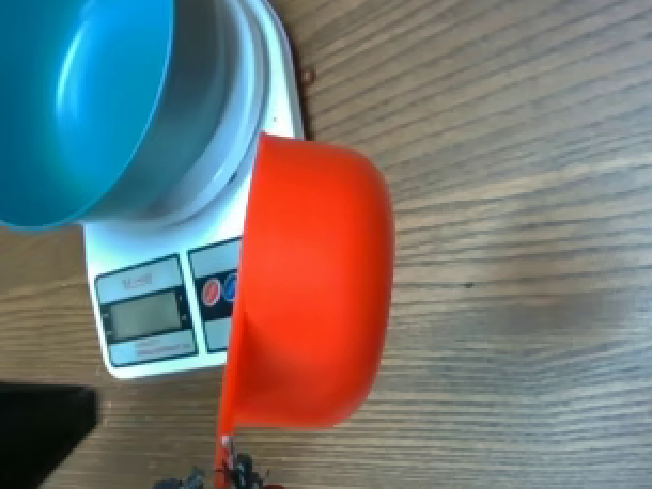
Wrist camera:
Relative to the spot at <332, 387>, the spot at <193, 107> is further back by 17.6 cm.
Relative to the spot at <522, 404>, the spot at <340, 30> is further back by 5.9 cm.
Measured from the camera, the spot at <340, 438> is 33.7 cm away.
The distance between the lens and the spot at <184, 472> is 38.1 cm.
